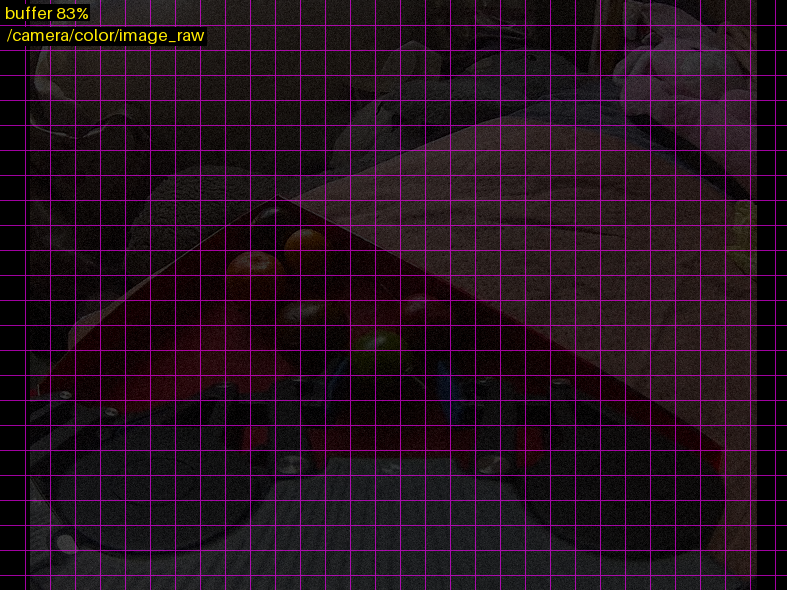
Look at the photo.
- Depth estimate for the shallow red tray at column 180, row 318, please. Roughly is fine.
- 207 millimetres.
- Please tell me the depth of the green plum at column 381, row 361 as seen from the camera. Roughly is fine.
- 154 millimetres.
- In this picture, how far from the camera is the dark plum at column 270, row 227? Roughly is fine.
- 220 millimetres.
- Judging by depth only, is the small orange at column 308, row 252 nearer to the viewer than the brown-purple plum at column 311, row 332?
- No.
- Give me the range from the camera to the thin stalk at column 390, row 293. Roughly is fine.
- 210 millimetres.
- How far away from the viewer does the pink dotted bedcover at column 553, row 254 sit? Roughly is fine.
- 225 millimetres.
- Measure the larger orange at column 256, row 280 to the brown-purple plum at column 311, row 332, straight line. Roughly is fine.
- 57 millimetres.
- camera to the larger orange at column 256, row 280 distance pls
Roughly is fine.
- 191 millimetres.
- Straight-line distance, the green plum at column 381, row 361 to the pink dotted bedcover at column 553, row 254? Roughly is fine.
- 150 millimetres.
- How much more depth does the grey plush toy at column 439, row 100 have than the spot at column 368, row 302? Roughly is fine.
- 446 millimetres.
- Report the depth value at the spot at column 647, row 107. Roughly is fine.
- 326 millimetres.
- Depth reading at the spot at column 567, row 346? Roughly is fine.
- 180 millimetres.
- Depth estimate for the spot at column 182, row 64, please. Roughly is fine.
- 683 millimetres.
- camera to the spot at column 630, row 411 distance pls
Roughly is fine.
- 129 millimetres.
